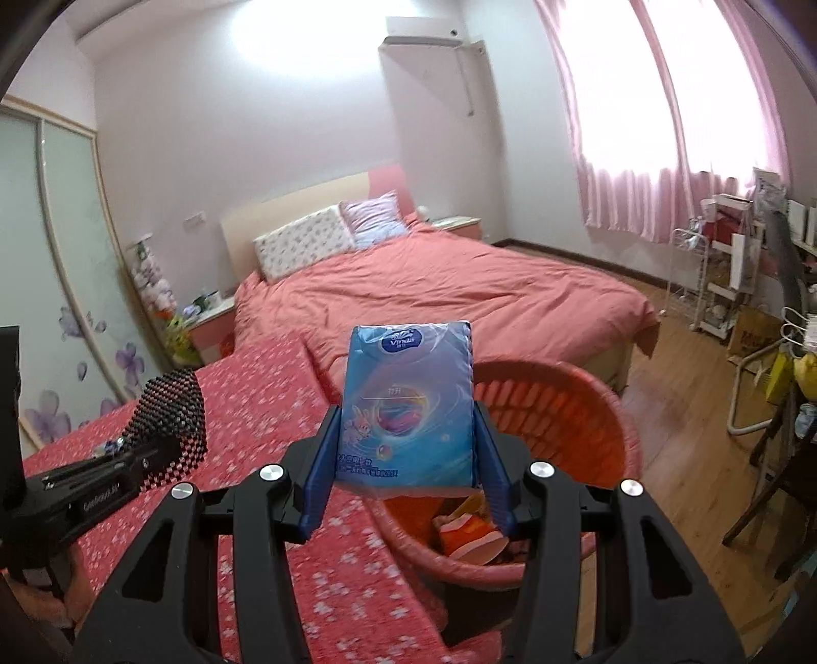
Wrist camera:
pos of the blue tissue pack relative to cam, x right, y down, z forward, in centimeters

(-0.1, 2.8, 10.5)

